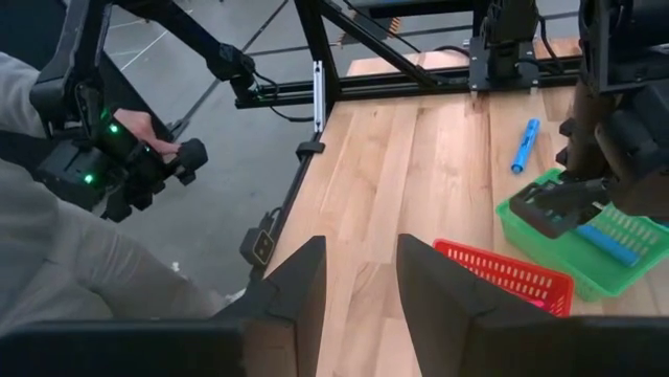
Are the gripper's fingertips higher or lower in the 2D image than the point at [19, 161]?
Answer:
The gripper's fingertips are lower in the 2D image.
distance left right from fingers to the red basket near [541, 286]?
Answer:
Seen from the wrist camera, the red basket near [541, 286] is offset from the fingertips by 23.3 cm to the right.
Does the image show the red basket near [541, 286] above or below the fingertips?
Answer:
In the image, the red basket near [541, 286] is below the fingertips.
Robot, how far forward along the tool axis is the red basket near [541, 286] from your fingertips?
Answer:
Moving straight along its axis, the tool tip reaches the level of the red basket near [541, 286] after 22.9 cm.
